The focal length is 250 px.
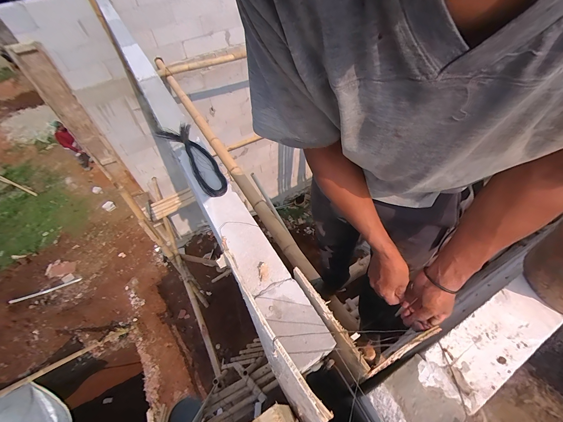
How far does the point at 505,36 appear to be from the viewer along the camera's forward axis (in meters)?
0.15

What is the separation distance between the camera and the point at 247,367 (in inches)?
95.01

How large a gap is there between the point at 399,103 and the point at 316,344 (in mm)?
418

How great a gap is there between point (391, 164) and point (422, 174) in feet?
0.12

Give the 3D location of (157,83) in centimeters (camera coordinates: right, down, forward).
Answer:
(-58.9, -60.5, 119.2)

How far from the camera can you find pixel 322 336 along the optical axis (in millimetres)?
468

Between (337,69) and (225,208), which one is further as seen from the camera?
(225,208)

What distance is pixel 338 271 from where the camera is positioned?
1.17m

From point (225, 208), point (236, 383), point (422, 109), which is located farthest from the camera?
point (236, 383)

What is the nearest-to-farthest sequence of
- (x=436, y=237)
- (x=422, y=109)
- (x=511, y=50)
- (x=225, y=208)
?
1. (x=511, y=50)
2. (x=422, y=109)
3. (x=436, y=237)
4. (x=225, y=208)

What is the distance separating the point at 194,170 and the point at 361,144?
0.61m

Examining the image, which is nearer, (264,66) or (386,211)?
(264,66)

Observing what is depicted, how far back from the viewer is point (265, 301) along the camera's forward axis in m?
0.52

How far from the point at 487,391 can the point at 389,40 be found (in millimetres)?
550

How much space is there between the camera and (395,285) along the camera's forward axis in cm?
47.5

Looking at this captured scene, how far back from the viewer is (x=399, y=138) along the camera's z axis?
0.805 ft

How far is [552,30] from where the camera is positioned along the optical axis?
0.479ft

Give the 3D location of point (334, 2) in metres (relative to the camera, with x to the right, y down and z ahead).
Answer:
(0.038, -0.151, 0.181)

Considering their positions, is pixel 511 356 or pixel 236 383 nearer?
pixel 511 356

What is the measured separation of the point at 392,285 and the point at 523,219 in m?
0.22

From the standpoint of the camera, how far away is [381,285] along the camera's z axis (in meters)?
0.49

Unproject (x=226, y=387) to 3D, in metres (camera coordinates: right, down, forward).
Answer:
(-0.515, 1.657, 2.348)

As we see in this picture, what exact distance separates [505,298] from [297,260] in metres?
0.98
